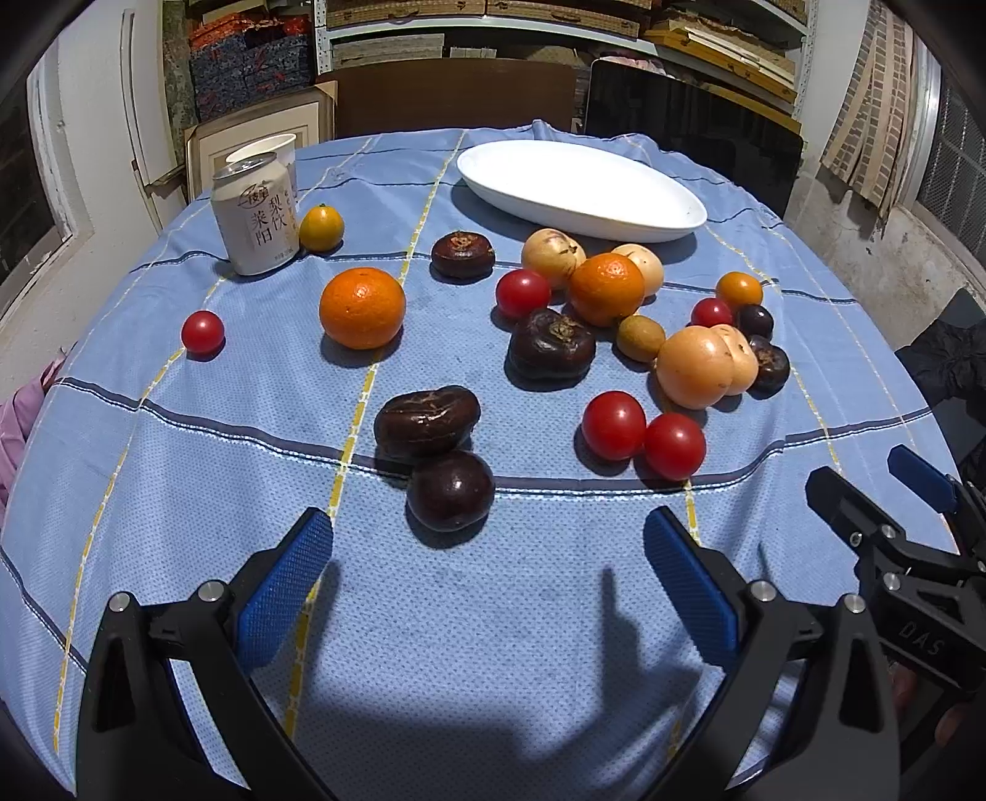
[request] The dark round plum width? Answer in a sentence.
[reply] Measured across, the dark round plum comes to 1.3 inches.
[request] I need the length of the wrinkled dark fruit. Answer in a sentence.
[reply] The overall length of the wrinkled dark fruit works out to 1.7 inches.
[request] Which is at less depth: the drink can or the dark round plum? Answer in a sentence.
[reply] Between the drink can and the dark round plum, the one more in the foreground is the dark round plum.
